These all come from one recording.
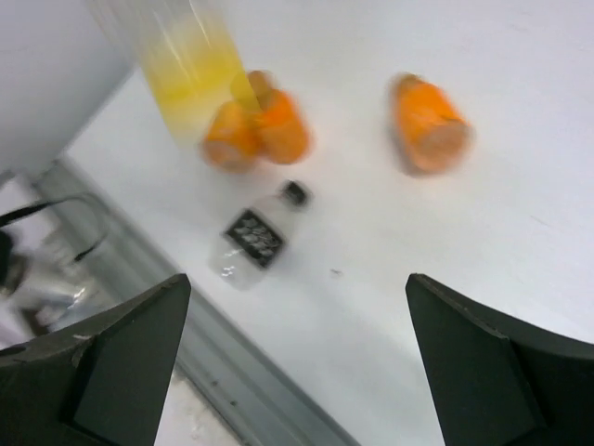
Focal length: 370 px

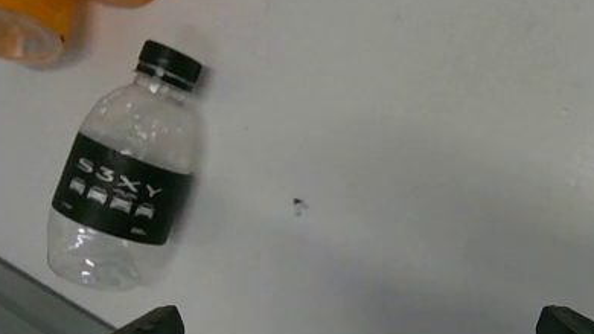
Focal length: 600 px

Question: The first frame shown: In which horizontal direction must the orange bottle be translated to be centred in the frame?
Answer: left

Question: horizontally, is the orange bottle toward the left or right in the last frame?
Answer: left

